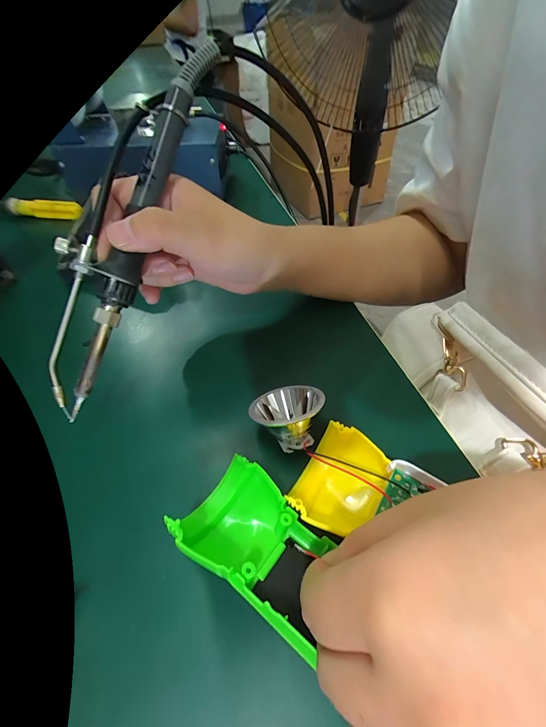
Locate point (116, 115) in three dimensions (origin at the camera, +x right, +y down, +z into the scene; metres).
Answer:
(-0.174, -0.276, 0.354)

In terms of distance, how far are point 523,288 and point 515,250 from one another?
0.022 m

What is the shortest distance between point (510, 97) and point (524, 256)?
3.27 inches

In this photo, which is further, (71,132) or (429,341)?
(71,132)

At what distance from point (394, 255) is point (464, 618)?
23.9 cm

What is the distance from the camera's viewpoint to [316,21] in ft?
1.854

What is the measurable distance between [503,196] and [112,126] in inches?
16.49

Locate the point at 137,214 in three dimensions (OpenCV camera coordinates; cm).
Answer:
(-6.7, -7.4, 15.8)

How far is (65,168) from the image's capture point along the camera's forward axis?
35.2 centimetres

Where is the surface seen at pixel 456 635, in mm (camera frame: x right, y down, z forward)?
(40, 59, 69)

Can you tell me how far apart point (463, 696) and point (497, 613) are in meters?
0.017

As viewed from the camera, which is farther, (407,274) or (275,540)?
(407,274)

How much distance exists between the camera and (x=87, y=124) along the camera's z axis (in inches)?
14.58

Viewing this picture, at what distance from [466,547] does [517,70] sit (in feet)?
0.744

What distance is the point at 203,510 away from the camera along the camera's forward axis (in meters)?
0.167

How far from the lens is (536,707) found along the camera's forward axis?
0.062 metres

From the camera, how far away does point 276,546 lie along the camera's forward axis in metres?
0.153

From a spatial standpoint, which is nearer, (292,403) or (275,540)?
(275,540)

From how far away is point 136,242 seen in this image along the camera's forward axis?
0.527ft

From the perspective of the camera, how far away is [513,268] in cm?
18.5

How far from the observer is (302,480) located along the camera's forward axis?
17.6cm

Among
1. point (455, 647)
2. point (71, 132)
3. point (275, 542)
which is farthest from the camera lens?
point (71, 132)

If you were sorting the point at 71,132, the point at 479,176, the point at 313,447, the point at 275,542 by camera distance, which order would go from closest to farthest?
the point at 275,542
the point at 313,447
the point at 479,176
the point at 71,132
